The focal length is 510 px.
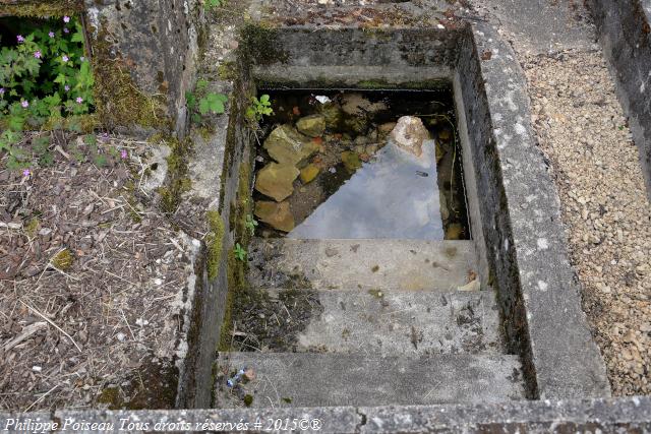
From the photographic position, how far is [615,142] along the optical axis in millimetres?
3996

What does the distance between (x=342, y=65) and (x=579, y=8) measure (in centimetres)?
229

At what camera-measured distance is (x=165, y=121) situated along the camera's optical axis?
10.5 ft

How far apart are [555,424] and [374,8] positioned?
3895 mm

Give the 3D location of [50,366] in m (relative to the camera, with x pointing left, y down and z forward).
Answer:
(1.31, 0.71, 2.45)

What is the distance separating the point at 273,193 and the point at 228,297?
53.6 inches

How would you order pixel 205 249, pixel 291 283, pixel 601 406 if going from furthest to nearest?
pixel 291 283, pixel 205 249, pixel 601 406

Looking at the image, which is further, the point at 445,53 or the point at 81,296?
the point at 445,53

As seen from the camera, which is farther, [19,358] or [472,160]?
[472,160]

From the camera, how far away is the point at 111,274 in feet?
8.91

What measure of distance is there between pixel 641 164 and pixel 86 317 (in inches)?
153

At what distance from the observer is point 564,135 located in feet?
13.0

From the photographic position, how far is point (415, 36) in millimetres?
4691

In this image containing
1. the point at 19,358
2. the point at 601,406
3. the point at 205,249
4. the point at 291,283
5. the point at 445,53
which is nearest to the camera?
the point at 601,406

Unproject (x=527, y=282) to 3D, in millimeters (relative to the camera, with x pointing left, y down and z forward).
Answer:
(-1250, 403, 3182)

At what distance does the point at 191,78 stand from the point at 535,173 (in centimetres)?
254

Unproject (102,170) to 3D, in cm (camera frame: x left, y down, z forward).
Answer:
(132, -28, 305)

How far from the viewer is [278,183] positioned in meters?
4.71

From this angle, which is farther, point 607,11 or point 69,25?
point 607,11

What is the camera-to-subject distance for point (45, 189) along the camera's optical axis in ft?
9.72

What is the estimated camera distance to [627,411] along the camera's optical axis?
75.4 inches

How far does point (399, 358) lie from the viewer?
3221 millimetres

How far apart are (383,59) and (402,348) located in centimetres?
280
